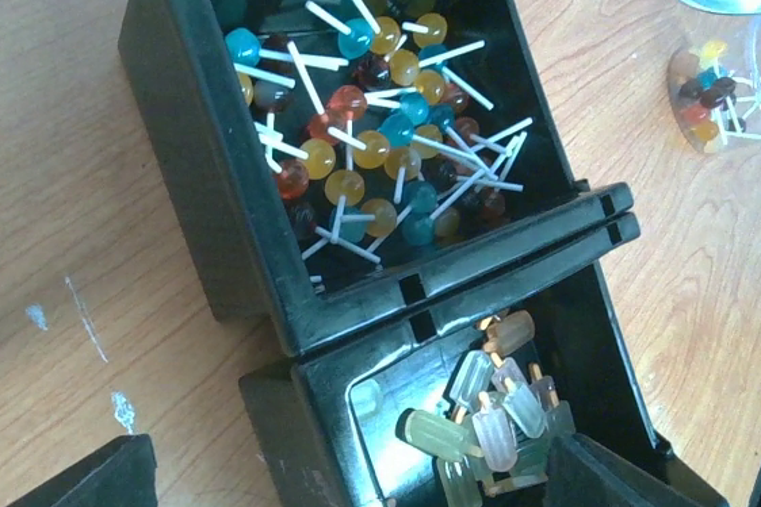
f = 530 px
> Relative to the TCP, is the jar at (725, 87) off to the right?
yes
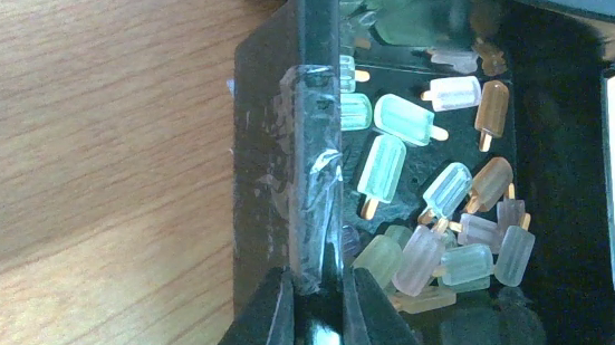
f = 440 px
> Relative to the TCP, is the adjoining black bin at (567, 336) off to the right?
yes
